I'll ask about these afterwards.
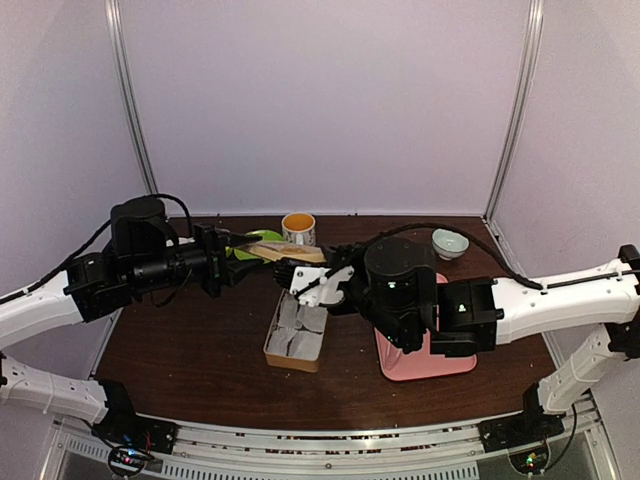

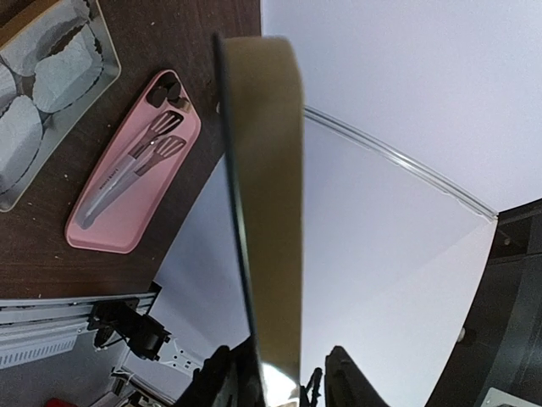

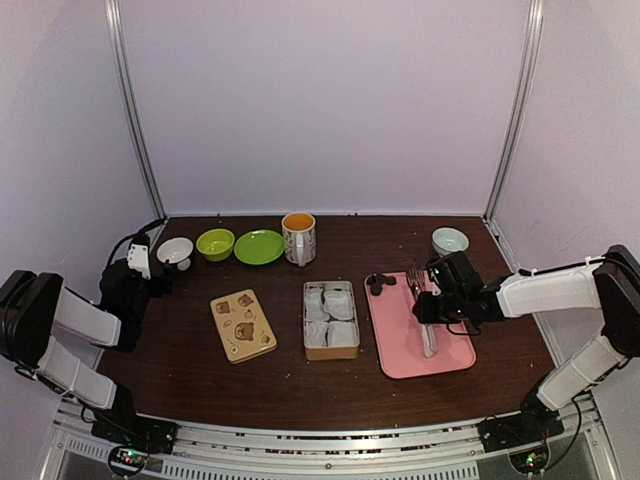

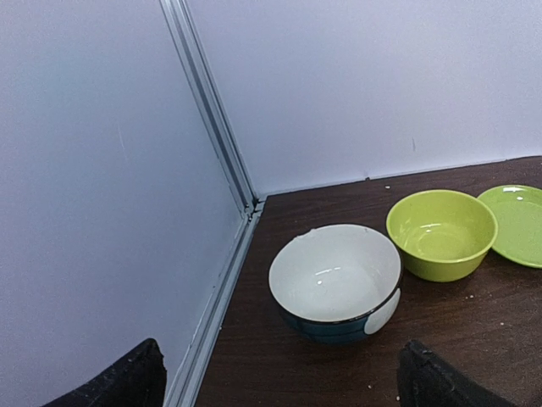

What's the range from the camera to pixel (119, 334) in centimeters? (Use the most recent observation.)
approximately 22.3 centimetres

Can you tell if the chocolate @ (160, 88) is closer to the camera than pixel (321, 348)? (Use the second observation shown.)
yes

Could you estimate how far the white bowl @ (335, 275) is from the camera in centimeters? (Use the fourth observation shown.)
approximately 26.9 centimetres

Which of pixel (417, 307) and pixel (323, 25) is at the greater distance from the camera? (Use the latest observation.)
pixel (323, 25)

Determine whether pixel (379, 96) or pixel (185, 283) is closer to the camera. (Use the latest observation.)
pixel (185, 283)

